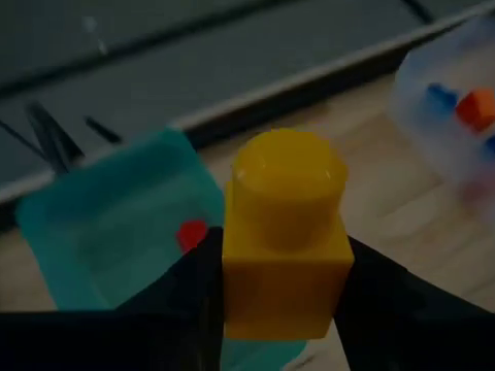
nearer to lens (the teal bin / the small yellow block): The small yellow block
width across the small yellow block: 3 cm
d(the small yellow block at pixel [287, 232], the teal bin at pixel [113, 232]): 25 cm
